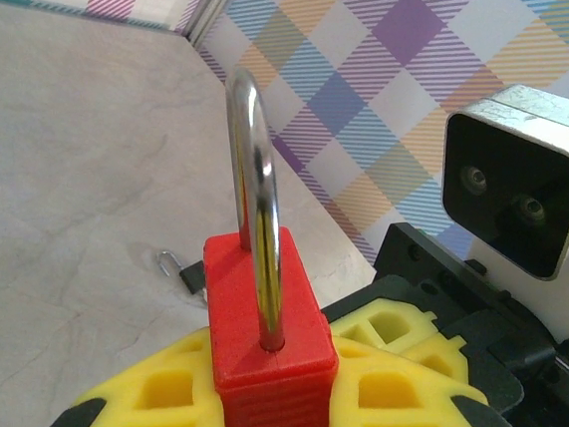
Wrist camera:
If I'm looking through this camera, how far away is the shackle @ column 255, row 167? About 5.7 centimeters.
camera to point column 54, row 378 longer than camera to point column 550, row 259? Yep.
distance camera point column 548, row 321 About 12.9 centimeters.
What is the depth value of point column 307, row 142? About 79.5 centimeters.
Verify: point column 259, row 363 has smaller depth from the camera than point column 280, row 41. Yep.
